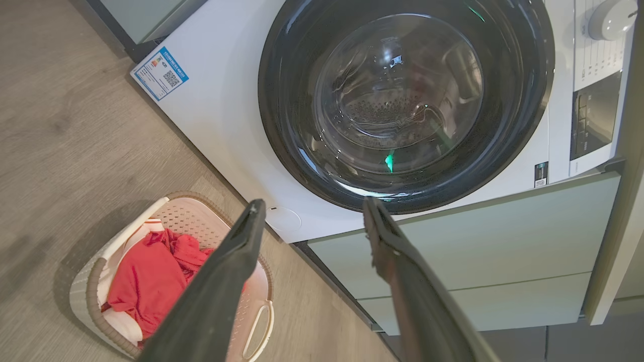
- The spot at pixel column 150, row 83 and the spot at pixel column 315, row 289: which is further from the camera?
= spot at pixel column 315, row 289
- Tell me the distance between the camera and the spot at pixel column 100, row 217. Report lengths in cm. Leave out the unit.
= 40.7
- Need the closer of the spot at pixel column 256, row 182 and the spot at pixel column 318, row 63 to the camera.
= spot at pixel column 318, row 63
